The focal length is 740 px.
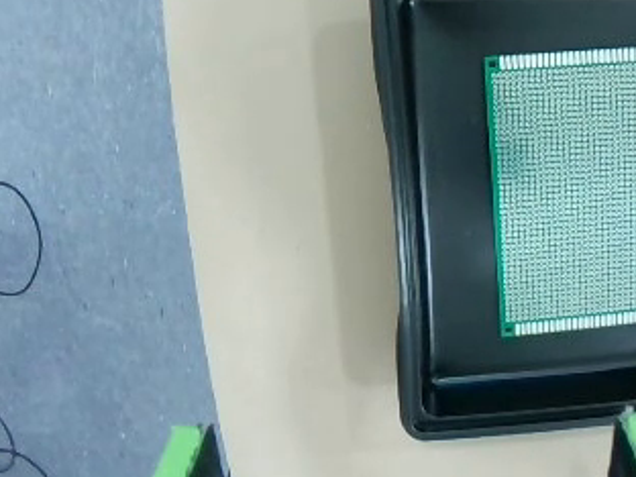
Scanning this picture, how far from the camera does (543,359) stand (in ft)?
1.008

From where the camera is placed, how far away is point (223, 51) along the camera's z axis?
0.284m

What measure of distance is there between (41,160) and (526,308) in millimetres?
1099

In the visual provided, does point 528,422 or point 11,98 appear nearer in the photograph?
point 528,422

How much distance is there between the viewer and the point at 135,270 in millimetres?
1266

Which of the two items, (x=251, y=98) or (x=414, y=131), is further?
(x=251, y=98)

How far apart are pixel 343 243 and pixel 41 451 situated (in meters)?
1.333

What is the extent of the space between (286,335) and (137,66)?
94.1cm

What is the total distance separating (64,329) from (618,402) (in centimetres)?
120.0

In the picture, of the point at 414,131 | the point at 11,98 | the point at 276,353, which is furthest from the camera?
the point at 11,98

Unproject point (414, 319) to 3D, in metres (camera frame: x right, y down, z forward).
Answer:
(0.036, 0.031, 0.275)

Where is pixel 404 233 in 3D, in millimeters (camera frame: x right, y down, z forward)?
(31, -2, 264)

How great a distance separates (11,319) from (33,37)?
20.65 inches

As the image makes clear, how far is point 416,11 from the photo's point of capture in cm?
26.8

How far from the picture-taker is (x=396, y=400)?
0.322m

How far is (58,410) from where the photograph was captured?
54.30 inches

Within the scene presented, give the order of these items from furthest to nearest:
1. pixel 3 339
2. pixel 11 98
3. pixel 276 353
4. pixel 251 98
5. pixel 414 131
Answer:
pixel 3 339 → pixel 11 98 → pixel 276 353 → pixel 251 98 → pixel 414 131

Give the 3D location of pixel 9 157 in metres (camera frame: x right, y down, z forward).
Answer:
(-0.552, -0.136, 1.230)

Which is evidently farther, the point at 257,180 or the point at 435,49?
the point at 257,180

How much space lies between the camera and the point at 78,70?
1170mm

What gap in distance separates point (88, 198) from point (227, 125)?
1.010 m

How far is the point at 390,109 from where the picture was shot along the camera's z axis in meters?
0.251

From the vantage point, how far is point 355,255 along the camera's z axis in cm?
30.4
